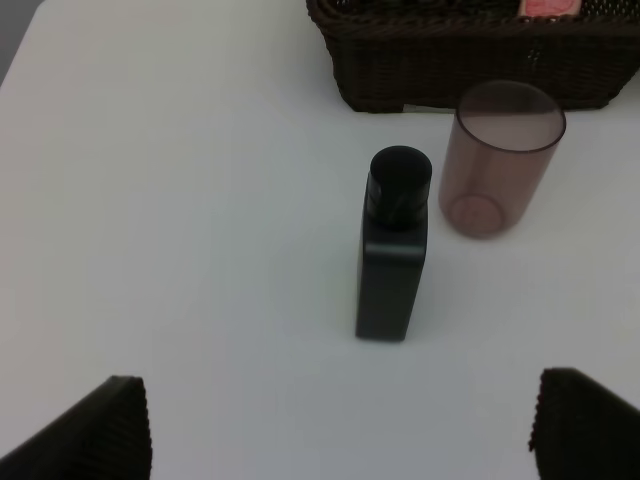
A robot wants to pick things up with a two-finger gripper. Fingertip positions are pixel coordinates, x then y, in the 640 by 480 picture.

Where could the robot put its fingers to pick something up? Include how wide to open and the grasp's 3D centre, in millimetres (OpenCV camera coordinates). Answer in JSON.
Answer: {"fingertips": [[344, 217], [445, 220]], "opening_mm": 53, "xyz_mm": [37, -13, 320]}

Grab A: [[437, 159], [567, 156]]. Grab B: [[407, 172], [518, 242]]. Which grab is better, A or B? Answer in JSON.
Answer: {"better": "A", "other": "misses"}

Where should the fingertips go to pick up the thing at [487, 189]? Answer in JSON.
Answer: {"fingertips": [[434, 129], [568, 167]]}

